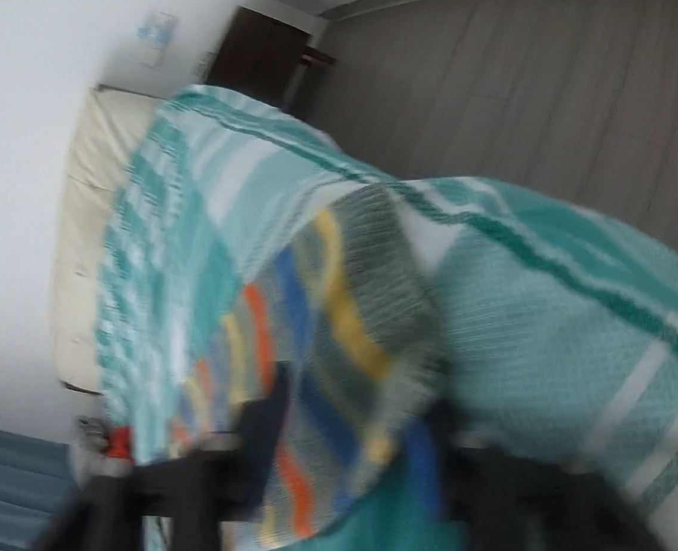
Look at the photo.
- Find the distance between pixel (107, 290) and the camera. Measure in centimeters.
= 133.2
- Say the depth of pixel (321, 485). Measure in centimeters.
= 10.3
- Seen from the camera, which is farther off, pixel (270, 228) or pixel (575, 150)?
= pixel (575, 150)
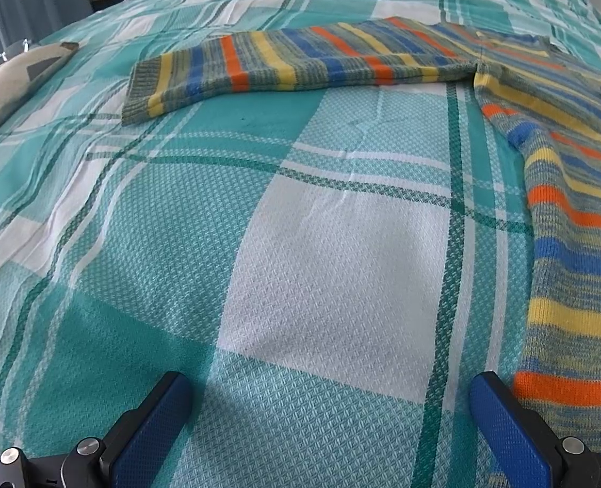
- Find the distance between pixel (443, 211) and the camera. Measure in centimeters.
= 11.7
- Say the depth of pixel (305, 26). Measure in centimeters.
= 24.6
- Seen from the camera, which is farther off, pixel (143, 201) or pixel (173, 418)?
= pixel (143, 201)
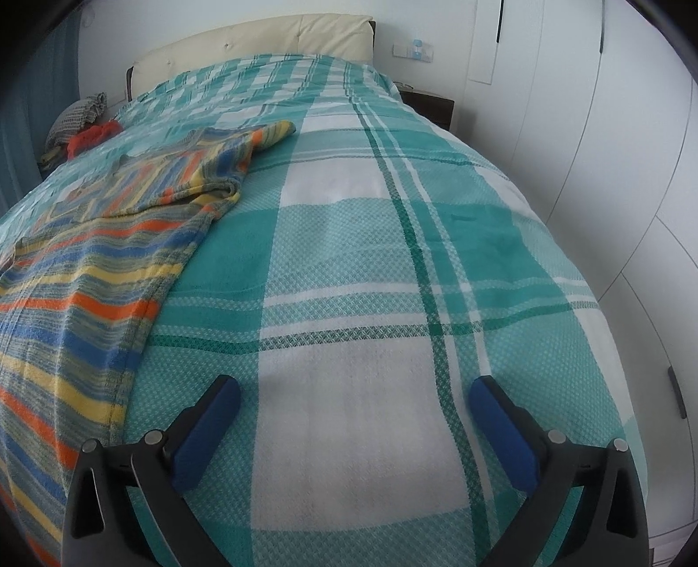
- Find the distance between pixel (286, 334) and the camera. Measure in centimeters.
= 10.1
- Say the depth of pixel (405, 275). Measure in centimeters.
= 12.2
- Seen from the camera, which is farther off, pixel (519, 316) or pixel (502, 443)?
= pixel (519, 316)
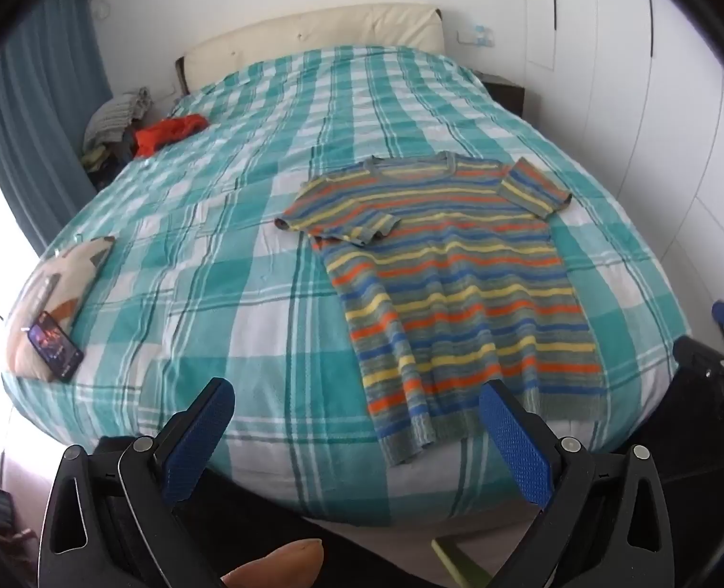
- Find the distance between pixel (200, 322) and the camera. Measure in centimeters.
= 35.4
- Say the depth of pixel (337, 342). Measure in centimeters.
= 30.0
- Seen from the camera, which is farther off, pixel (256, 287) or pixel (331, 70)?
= pixel (331, 70)
